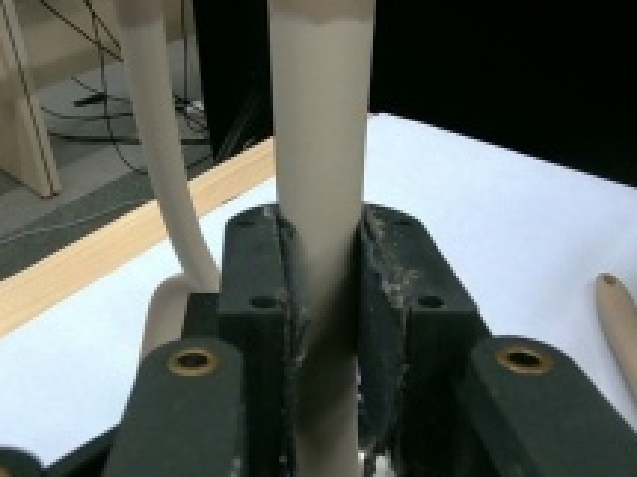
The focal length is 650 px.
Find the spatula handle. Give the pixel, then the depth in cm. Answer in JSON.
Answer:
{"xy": [321, 155], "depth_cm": 9.2}

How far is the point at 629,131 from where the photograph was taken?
3.673ft

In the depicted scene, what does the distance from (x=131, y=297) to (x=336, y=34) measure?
0.446 m

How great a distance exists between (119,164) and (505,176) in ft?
4.772

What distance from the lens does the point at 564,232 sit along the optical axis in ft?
1.868

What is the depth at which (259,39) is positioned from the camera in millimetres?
1386

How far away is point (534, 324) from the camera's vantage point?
479mm

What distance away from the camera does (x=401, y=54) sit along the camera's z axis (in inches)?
51.12

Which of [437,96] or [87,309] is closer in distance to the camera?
[87,309]

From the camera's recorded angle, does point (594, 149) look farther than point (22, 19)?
No

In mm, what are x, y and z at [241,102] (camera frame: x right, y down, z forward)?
(-182, -320, 1490)

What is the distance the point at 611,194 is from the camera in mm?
617

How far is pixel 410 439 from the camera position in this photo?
0.083 meters

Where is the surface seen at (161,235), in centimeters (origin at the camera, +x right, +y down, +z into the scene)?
(-14.4, -0.3, 58.0)

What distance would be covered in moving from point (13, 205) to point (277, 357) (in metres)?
1.815

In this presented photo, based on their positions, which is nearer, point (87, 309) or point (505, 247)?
point (87, 309)

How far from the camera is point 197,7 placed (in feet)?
4.607

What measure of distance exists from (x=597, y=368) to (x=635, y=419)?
1.64 inches
